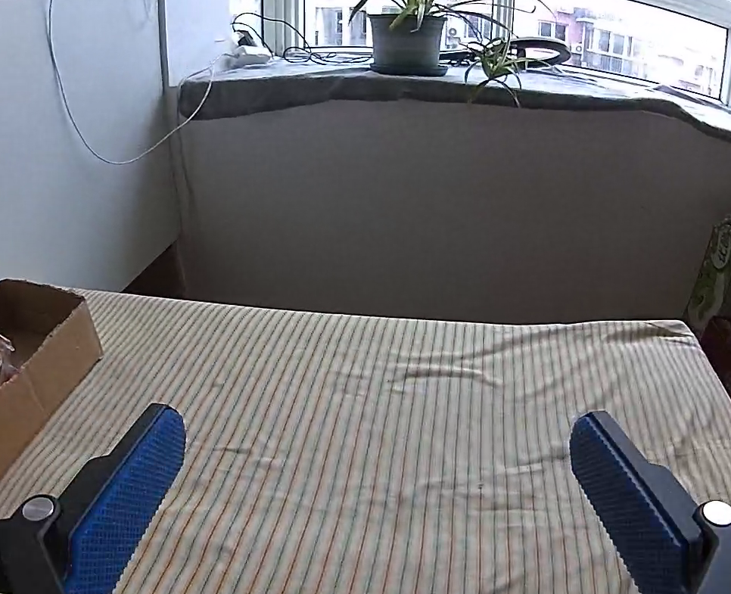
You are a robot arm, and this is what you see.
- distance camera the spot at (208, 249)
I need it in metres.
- I'd say 0.946 m.
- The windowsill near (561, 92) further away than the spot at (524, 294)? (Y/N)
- N
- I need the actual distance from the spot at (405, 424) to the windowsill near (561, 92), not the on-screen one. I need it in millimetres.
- Best guess: 622 mm.
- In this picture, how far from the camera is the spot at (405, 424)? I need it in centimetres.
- That's 34.9 cm.
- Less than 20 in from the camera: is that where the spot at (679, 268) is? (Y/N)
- N
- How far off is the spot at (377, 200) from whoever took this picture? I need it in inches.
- 32.3 in or so.
